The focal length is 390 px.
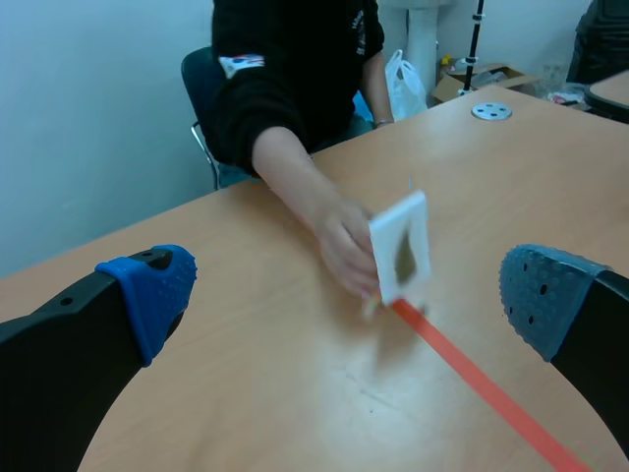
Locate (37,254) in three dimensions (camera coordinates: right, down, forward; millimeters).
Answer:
(-646, 23, 882)

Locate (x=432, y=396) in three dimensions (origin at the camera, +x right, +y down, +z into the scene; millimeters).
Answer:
(105, 140, 352)

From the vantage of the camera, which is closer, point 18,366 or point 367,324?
point 18,366

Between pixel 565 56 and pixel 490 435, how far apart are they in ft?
9.037

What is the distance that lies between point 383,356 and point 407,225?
0.443 feet

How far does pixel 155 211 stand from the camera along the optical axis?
3.499 ft

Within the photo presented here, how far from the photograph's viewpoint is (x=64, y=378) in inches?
2.79

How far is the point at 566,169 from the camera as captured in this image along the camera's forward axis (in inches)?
23.60

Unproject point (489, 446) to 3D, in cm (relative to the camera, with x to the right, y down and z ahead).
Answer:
(14.2, 16.7, 31.5)

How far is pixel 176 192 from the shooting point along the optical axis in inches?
42.84

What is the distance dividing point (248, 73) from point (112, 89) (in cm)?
44.6

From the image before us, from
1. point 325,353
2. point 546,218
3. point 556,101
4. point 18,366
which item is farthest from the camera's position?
point 556,101

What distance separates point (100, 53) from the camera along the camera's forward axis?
817mm

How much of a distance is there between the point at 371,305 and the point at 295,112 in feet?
1.093

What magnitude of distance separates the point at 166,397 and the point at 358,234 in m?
0.252

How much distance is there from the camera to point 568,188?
1.844 feet

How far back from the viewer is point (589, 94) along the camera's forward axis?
781mm

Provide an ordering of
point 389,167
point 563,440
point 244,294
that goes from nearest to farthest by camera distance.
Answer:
1. point 563,440
2. point 244,294
3. point 389,167

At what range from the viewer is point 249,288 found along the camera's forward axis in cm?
47.6

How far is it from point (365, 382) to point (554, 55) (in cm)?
275.1

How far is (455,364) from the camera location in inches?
14.69

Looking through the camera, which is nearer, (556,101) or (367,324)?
(367,324)

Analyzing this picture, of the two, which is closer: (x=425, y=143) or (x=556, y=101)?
(x=425, y=143)
